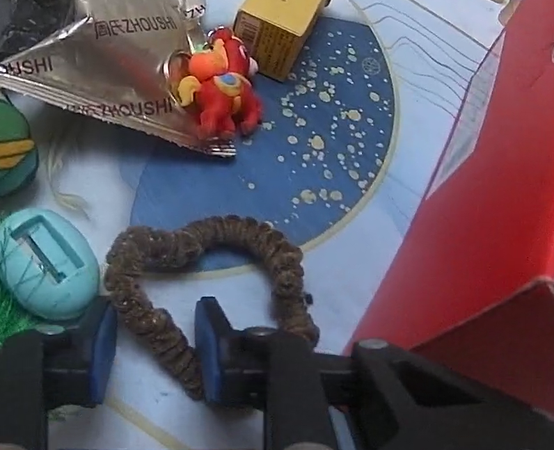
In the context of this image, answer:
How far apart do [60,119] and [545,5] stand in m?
0.211

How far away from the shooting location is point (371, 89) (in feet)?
0.844

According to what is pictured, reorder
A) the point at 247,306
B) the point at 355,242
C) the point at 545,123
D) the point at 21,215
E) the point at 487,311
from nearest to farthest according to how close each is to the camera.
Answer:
1. the point at 487,311
2. the point at 545,123
3. the point at 21,215
4. the point at 247,306
5. the point at 355,242

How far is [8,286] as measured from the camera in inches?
5.81

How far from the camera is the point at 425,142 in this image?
0.826 ft

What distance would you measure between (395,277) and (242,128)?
0.286ft

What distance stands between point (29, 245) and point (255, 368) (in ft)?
0.294

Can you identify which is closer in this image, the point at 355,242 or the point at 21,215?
the point at 21,215

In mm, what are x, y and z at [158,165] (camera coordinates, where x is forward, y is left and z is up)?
(200, 47, 24)

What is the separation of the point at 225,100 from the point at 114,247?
0.073m

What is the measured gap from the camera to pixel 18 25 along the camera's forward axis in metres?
0.168

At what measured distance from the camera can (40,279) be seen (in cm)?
14.6

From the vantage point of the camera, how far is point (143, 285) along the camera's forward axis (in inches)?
6.93

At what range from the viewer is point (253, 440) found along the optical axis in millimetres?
164

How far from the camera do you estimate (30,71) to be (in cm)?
16.3

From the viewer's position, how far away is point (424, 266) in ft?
0.539

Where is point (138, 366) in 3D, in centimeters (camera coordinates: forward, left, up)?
(16.2, 4.4, -4.7)

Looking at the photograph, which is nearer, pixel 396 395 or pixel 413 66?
pixel 396 395

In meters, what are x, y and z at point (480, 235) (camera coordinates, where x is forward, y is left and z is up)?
(0.130, -0.054, -0.003)

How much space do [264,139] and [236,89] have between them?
2.8 cm

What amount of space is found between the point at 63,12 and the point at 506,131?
16.4cm

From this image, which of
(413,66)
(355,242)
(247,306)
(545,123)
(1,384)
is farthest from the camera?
(413,66)

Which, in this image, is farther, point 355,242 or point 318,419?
point 355,242
